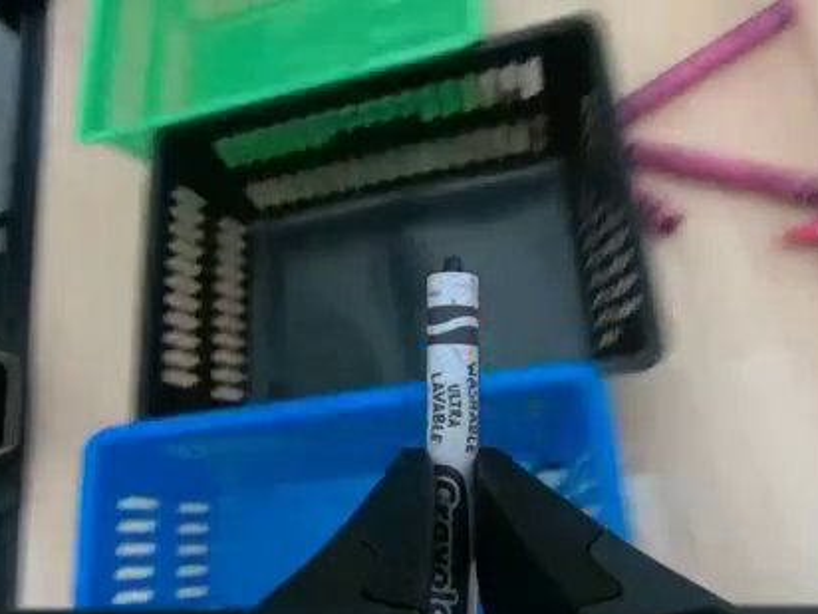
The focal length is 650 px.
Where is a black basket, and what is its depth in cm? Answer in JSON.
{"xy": [443, 157], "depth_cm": 23.7}
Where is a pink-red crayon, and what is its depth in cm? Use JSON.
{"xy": [761, 28], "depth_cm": 22.8}
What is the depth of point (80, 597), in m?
0.179
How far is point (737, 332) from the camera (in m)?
0.204
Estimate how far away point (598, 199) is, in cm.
20.0
